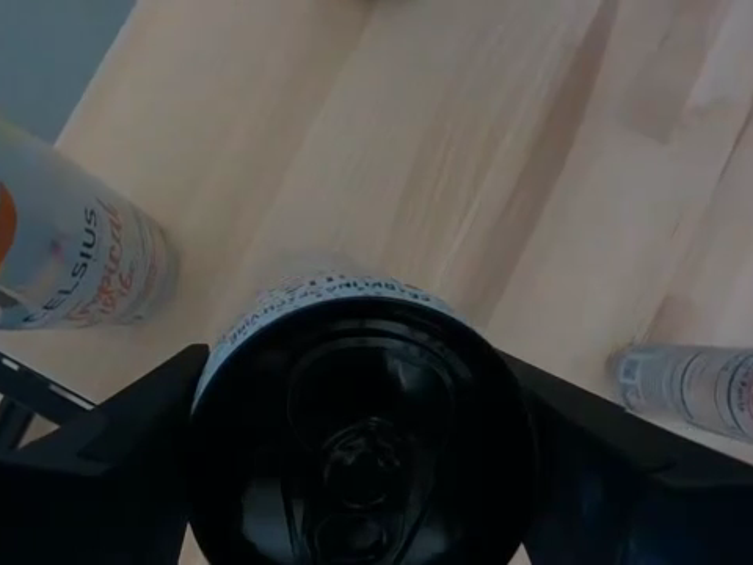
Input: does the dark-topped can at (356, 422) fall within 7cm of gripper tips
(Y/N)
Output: Y
